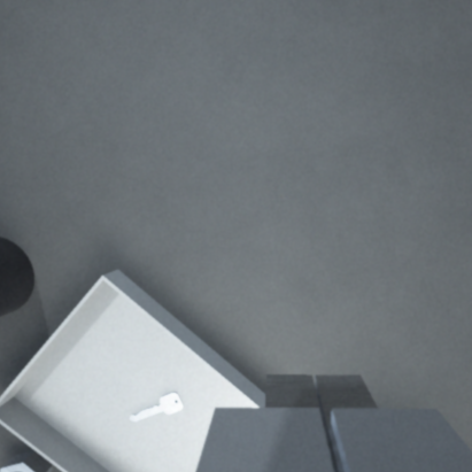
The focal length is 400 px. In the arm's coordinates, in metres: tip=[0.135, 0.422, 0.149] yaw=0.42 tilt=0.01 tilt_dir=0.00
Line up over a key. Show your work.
Key: pixel (164, 405)
Spot straight below the gripper: (284, 276)
Offset right in the image ≈ -0.112 m
Offset up in the image ≈ -0.121 m
Image right, in the arm's axes = (cos(yaw), sin(yaw)) = (cos(0.42), sin(0.42)) = (0.913, 0.408)
Image up, in the arm's axes = (-sin(yaw), cos(yaw)) = (-0.408, 0.913)
Move = offset right × image right + offset up × image up = -0.112 × (0.913, 0.408) + (-0.121) × (-0.408, 0.913) = (-0.053, -0.156) m
New position = tip + move = (0.135, 0.422) + (-0.053, -0.156) = (0.082, 0.266) m
Distance to move = √((-0.053)² + (-0.156)²) = 0.165 m
Lined up to begin with (within 0.02 m)? 0.165 ≥ 0.02, so no
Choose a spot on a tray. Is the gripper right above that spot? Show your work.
Tray: pixel (114, 385)
Spot straight below the gripper: (284, 276)
Offset right in the image ≈ -0.159 m
Offset up in the image ≈ -0.102 m
Image right, in the arm's axes = (cos(yaw), sin(yaw)) = (cos(0.42), sin(0.42)) = (0.913, 0.408)
Image up, in the arm's axes = (-sin(yaw), cos(yaw)) = (-0.408, 0.913)
Move = offset right × image right + offset up × image up = -0.159 × (0.913, 0.408) + (-0.102) × (-0.408, 0.913) = (-0.104, -0.158) m
New position = tip + move = (0.135, 0.422) + (-0.104, -0.158) = (0.031, 0.264) m
Distance to move = √((-0.104)² + (-0.158)²) = 0.189 m
Lined up (within 0.02 m)? 0.189 ≥ 0.02, so no
